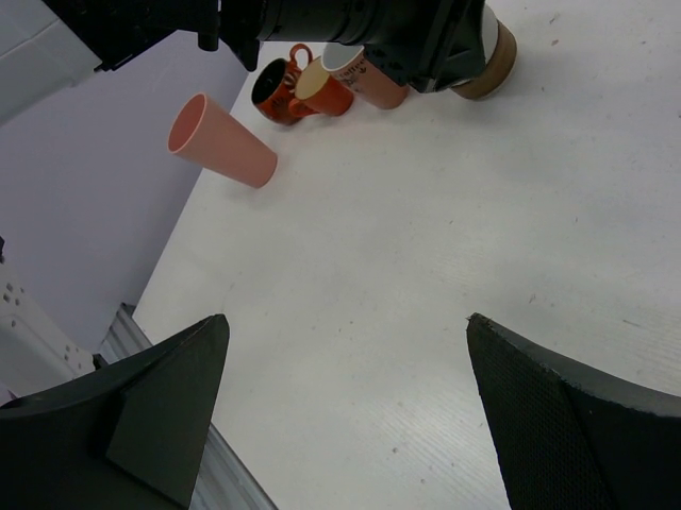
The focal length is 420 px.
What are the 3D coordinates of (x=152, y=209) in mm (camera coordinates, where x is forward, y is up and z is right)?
(759, 95, -358)

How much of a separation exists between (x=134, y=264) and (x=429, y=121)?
0.601m

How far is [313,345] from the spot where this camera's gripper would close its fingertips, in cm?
29.1

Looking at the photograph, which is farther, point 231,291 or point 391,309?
point 231,291

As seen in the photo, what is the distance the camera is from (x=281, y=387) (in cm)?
43.9

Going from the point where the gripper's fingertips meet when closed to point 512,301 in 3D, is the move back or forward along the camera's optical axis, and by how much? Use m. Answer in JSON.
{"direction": "forward", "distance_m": 0.162}

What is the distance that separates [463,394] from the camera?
31.1 cm

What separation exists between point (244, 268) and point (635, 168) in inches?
17.39

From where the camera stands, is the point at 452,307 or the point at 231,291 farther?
the point at 231,291

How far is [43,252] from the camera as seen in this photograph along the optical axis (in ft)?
2.195

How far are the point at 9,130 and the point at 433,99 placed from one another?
606 millimetres

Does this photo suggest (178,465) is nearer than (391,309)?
Yes

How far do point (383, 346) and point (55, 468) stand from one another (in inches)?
12.71

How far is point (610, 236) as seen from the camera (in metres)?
0.282

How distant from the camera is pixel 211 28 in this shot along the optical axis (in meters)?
0.193

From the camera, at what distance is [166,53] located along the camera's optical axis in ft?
2.309

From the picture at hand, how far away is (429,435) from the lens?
319 millimetres

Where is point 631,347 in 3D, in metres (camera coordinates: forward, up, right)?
(0.254, -0.053, 0.173)

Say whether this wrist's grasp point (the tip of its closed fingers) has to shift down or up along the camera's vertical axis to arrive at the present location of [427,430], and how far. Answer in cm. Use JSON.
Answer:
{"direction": "down", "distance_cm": 11.2}

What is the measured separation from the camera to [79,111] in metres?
0.648

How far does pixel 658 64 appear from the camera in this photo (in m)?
0.299

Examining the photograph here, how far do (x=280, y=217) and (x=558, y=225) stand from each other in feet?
1.119

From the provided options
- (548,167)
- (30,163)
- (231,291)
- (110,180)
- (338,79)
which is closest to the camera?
(548,167)

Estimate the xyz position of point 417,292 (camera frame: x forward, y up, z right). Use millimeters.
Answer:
(369, -27, 60)

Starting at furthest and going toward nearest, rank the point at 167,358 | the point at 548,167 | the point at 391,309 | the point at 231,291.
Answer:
1. the point at 231,291
2. the point at 391,309
3. the point at 548,167
4. the point at 167,358

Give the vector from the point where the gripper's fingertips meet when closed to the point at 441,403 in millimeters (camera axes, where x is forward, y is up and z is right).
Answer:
(172, -91, 72)

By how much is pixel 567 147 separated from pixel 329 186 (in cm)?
26.2
